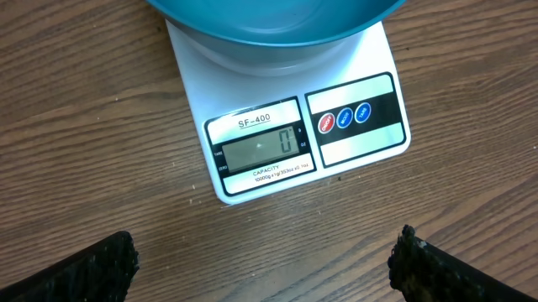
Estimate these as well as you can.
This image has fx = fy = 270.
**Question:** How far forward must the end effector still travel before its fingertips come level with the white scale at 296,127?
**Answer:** 4 inches

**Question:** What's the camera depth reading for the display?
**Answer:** 8 inches

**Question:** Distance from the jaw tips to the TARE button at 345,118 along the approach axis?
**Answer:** 5 inches

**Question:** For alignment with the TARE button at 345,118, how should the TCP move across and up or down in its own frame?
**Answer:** Right 2 inches; up 0 inches

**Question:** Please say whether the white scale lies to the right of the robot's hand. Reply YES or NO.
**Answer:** YES

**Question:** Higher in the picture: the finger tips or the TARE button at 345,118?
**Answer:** The TARE button at 345,118

